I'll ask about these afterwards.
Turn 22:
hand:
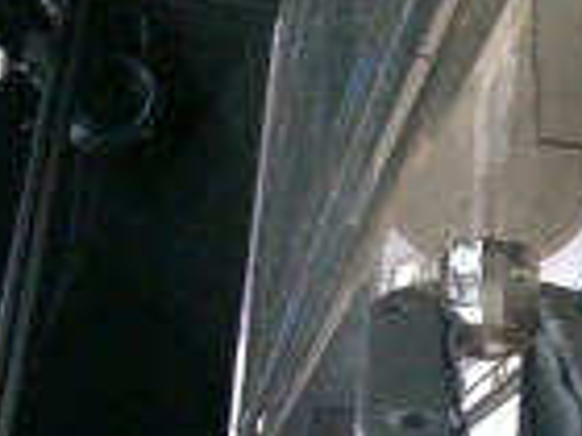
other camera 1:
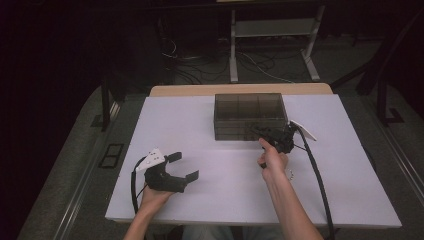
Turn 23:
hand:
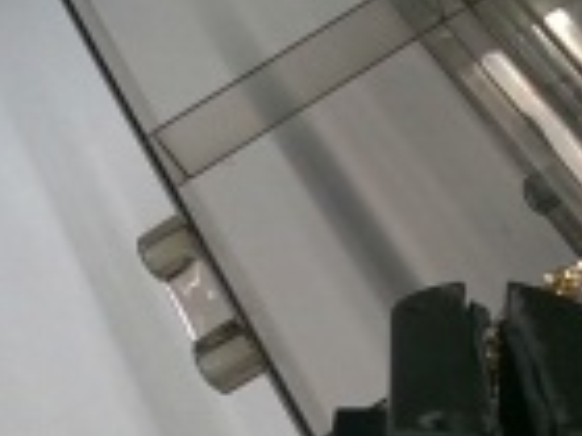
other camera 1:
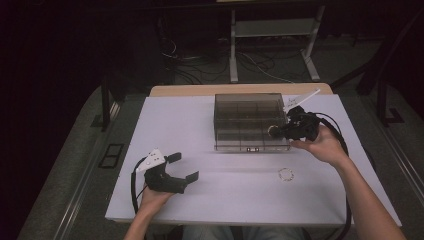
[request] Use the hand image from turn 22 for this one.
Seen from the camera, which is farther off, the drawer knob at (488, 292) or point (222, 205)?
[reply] point (222, 205)
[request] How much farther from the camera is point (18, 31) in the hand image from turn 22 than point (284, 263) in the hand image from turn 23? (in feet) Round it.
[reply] 4 ft
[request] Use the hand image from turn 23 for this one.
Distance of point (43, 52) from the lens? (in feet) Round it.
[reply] about 1 ft
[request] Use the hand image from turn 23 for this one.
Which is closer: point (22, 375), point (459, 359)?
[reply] point (459, 359)
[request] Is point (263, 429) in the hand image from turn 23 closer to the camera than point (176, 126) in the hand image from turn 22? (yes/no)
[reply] yes
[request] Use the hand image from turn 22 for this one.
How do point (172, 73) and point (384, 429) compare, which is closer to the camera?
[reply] point (384, 429)
